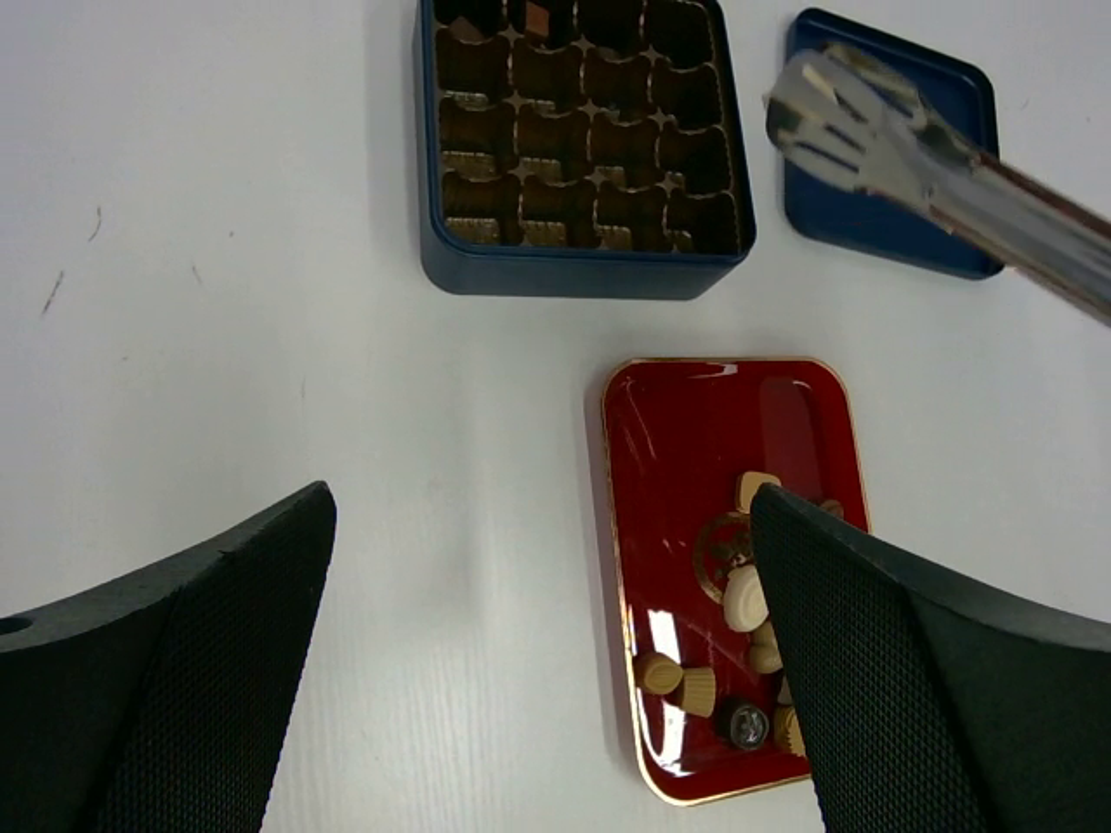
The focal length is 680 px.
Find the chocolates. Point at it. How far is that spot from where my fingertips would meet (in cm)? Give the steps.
Where the fingertips would meet: pixel (541, 504), depth ≈ 14.9 cm
Chocolates: pixel (747, 599), depth ≈ 38.4 cm
Ahead = object depth − fingertip depth = 38.4 − 14.9 = 23.5 cm
Right of the fingertips ≈ 11.1 cm
Down from the fingertips ≈ 8.3 cm
Straight-line distance = √(ahead² + right² + down²) = √(23.5² + 11.1² + 8.3²) = 27.3 cm
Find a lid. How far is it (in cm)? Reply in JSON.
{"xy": [946, 87], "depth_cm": 53.4}
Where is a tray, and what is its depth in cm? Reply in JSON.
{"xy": [695, 426], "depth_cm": 41.0}
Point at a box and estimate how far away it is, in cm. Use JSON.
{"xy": [582, 139], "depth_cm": 38.6}
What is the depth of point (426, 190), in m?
0.347
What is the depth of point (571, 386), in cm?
39.6
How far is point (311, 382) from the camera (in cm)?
35.5
